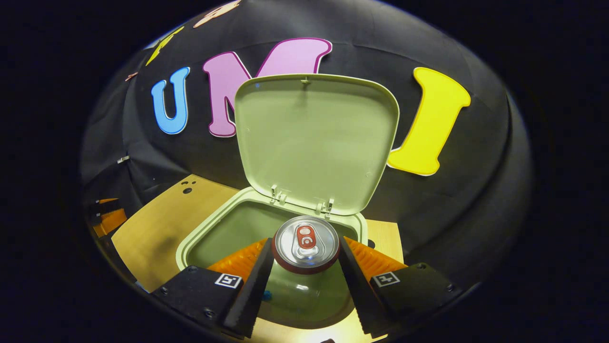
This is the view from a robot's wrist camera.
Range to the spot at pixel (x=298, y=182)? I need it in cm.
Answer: Close to 21.4 centimetres.
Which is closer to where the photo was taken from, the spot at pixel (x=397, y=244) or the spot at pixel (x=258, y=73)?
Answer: The spot at pixel (x=258, y=73) sits closer.
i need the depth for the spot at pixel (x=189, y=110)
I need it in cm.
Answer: Close to 35.7 centimetres.
